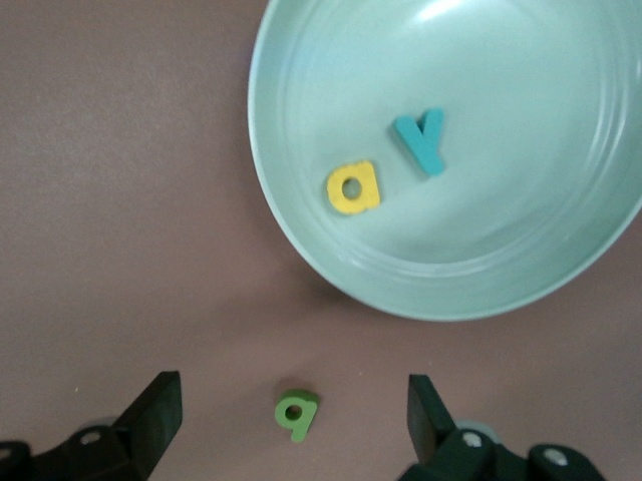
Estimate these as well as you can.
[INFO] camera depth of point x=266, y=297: 22.1 centimetres
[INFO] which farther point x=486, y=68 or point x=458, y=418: point x=458, y=418
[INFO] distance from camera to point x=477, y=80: 18.9 centimetres
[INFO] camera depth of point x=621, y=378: 24.9 centimetres
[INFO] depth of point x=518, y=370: 24.3 centimetres
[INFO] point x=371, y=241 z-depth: 20.7 centimetres
